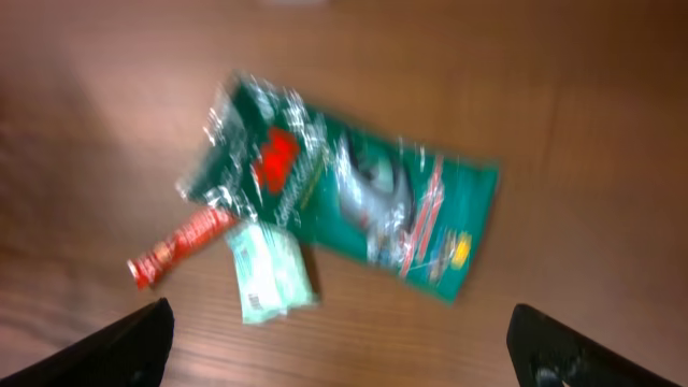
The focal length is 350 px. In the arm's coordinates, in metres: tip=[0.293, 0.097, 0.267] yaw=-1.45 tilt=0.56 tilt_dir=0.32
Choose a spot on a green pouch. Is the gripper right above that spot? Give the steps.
Green pouch: at (381, 199)
Where the gripper would land: (373, 256)
Error right in the picture ~ 0.008 m
Error up in the picture ~ 0.057 m
Picture right, in the arm's axes = (cos(yaw), sin(yaw)) = (cos(-1.45), sin(-1.45)) = (0.121, -0.993)
Picture up, in the arm's axes = (-sin(yaw), cos(yaw)) = (0.993, 0.121)
Move = error right * picture right + error up * picture up = 0.008 * (0.121, -0.993) + 0.057 * (0.993, 0.121) = (0.058, -0.001) m
Target = tip + move = (0.293, 0.097) + (0.058, -0.001) = (0.351, 0.096) m
Distance to move = sqrt(0.058**2 + (-0.001)**2) = 0.058 m
Lined up (within 0.02 m)? 0.058 >= 0.02, so no
